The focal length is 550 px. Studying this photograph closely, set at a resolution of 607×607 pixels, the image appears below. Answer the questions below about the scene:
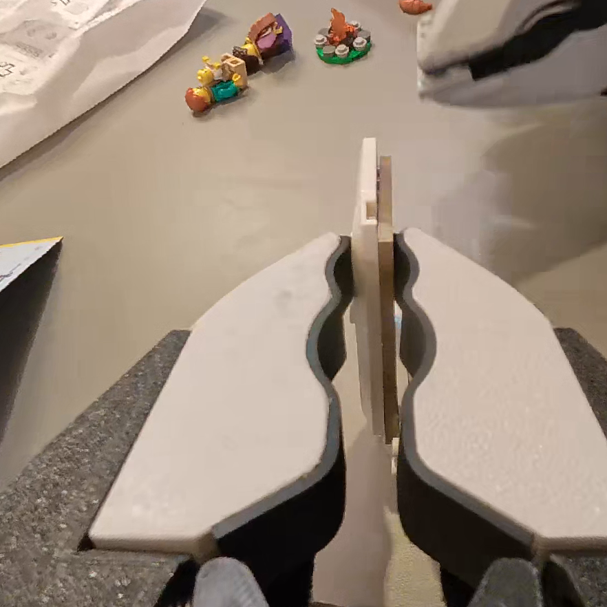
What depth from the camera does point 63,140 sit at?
0.321 meters

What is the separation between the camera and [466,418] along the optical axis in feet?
0.252

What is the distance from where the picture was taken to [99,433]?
81mm

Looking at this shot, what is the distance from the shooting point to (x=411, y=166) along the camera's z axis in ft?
0.837

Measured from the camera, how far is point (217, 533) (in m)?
0.067

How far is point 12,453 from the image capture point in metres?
0.220

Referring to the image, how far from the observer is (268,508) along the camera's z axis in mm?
69
